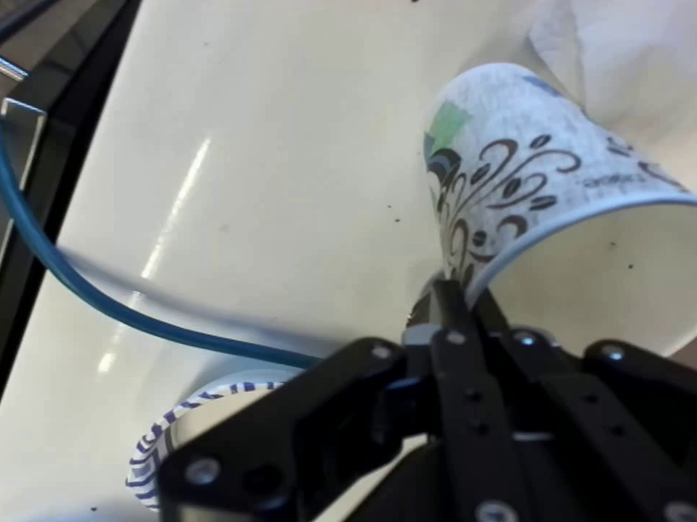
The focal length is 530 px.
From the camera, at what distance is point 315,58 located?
9.32 inches

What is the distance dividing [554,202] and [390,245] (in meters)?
0.169

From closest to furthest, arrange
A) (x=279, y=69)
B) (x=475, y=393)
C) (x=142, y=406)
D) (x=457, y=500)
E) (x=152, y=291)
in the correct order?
(x=457, y=500)
(x=475, y=393)
(x=279, y=69)
(x=152, y=291)
(x=142, y=406)

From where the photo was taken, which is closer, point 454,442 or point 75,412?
point 454,442

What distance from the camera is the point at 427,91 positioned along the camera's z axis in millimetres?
257

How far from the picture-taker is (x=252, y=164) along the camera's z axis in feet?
0.853

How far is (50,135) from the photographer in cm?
28.4

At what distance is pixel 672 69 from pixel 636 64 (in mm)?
24

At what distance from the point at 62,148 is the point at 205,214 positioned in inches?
3.59

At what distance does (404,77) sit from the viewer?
0.822 ft

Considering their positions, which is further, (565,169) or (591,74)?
(591,74)

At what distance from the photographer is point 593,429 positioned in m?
0.088

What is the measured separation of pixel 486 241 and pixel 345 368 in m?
0.061

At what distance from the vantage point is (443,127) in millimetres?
209

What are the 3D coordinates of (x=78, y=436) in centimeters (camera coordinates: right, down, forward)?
(-17.0, 11.1, 34.0)

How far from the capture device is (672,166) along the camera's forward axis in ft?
1.038

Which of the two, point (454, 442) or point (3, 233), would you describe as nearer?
point (454, 442)

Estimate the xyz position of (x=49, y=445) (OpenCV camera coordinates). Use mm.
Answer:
(-188, 116, 339)

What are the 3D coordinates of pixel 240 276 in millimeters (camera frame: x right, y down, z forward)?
(-60, 9, 296)

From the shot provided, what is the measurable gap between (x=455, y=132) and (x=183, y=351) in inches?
8.27

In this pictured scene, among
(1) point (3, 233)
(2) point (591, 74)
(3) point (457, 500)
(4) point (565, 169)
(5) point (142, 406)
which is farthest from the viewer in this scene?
(5) point (142, 406)

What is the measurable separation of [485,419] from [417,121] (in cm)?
19.9

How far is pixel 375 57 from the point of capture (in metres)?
0.242
